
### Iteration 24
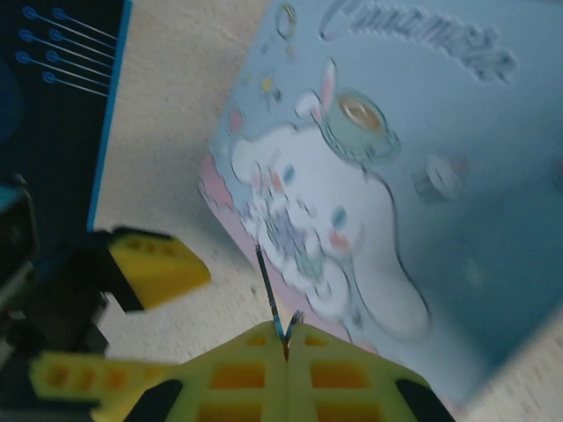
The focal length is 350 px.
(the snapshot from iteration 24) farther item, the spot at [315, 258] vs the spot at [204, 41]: the spot at [204, 41]
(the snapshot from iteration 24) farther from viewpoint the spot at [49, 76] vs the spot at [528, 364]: the spot at [49, 76]

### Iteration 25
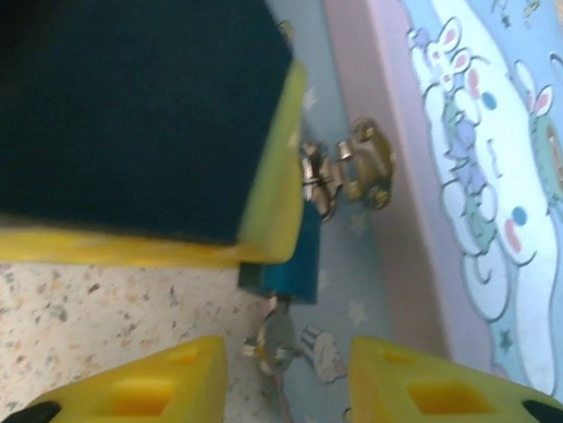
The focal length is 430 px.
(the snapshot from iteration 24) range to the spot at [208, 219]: 33cm

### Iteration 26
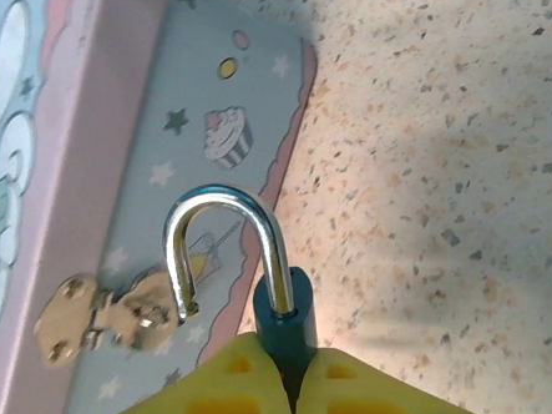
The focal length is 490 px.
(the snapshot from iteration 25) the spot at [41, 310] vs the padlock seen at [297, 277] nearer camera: the padlock seen at [297, 277]
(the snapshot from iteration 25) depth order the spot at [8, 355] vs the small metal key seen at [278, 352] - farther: the spot at [8, 355]
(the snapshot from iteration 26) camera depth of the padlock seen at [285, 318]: 9cm
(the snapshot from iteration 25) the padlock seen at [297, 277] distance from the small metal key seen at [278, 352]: 2cm
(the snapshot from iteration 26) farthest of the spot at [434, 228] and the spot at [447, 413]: the spot at [434, 228]
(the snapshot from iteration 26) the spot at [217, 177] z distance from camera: 13cm
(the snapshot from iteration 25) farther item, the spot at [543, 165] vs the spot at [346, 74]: the spot at [543, 165]
